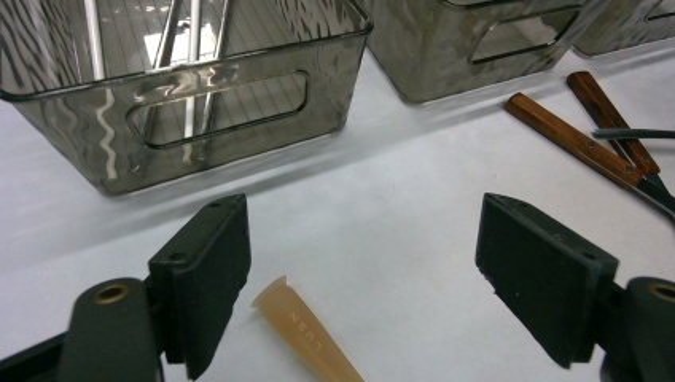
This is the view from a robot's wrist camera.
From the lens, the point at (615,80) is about 0.29 metres away.
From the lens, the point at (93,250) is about 0.17 metres away.
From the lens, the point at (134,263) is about 0.17 metres away.
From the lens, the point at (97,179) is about 0.17 metres away.
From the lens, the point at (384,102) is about 0.25 metres away.
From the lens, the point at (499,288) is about 0.09 metres away.
